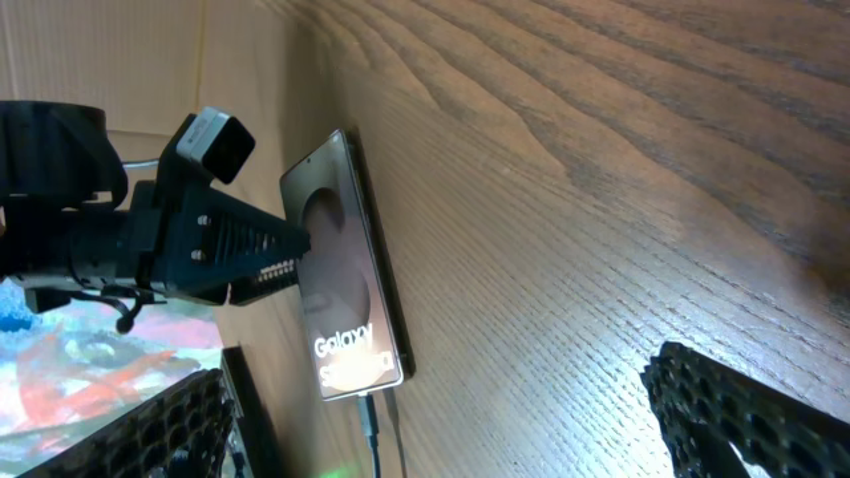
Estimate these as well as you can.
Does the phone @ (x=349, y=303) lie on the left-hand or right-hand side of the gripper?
left
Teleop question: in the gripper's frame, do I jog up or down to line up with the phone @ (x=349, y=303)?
down
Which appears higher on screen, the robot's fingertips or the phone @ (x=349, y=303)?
the phone @ (x=349, y=303)
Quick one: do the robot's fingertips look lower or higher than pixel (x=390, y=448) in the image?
higher
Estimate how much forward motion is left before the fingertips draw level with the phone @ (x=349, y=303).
15.4cm
